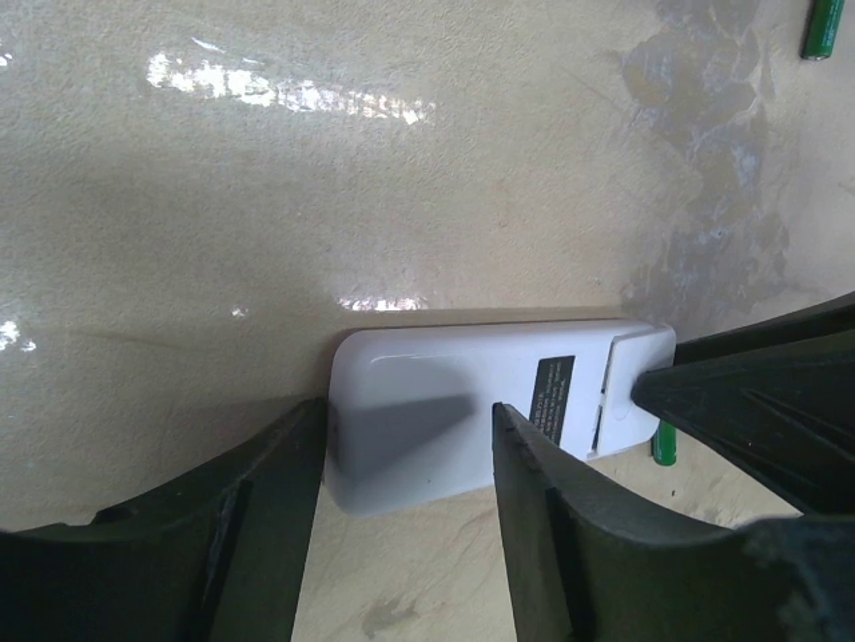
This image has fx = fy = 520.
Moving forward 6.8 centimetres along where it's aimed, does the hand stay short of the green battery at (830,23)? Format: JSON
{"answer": true}
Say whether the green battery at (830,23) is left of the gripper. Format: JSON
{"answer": false}
